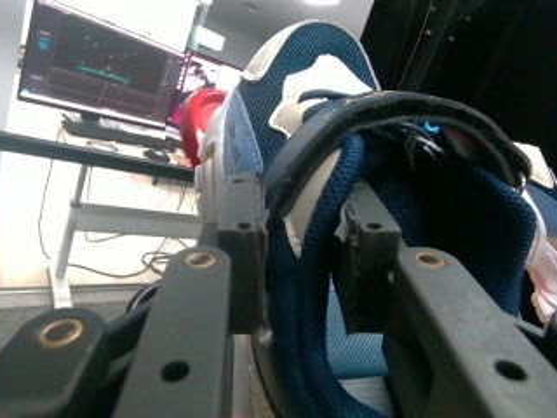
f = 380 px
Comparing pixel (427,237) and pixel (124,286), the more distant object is pixel (124,286).
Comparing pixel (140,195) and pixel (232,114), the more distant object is pixel (140,195).
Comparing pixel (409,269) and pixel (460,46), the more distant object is pixel (460,46).
